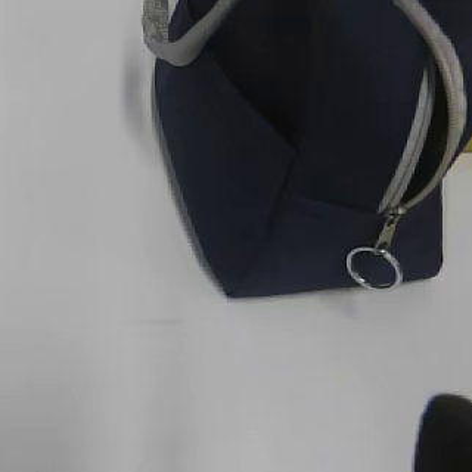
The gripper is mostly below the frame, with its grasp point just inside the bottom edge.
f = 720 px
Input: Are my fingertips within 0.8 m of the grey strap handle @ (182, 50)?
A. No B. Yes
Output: B.
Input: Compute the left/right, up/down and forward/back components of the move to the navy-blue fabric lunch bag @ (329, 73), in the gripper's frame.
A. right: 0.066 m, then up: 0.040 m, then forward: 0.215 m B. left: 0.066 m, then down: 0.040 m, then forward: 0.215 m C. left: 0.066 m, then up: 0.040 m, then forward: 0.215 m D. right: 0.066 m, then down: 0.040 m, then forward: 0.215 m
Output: A.
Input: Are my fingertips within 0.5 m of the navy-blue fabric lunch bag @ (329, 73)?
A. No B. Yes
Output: B.
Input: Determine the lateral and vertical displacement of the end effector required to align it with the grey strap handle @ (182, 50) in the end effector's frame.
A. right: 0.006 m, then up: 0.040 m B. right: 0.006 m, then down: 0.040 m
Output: A.
